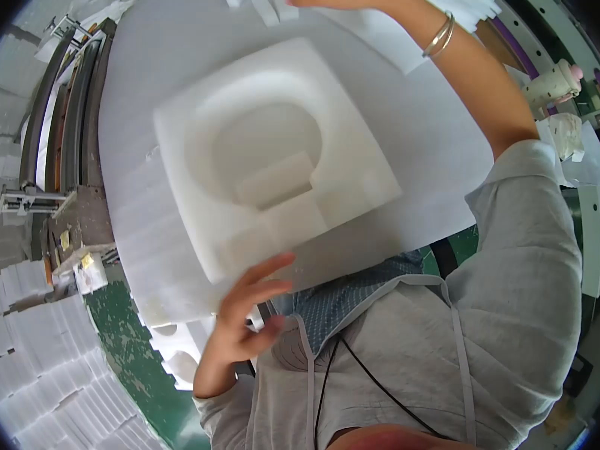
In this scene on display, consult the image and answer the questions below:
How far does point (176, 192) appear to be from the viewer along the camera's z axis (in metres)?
0.258

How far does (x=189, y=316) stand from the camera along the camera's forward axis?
1.217 ft

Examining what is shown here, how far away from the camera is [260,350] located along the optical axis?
7.98 inches

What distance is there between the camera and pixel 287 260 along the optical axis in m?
0.220

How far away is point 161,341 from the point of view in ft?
2.489

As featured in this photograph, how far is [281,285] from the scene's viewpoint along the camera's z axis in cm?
19.4

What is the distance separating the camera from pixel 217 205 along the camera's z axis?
25.5 cm

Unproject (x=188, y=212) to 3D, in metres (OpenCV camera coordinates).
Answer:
(-0.135, -0.016, 0.256)

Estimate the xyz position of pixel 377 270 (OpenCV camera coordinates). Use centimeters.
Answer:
(15.3, 8.9, 42.9)

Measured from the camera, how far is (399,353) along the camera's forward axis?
6.06 inches

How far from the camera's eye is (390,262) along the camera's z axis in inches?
18.03
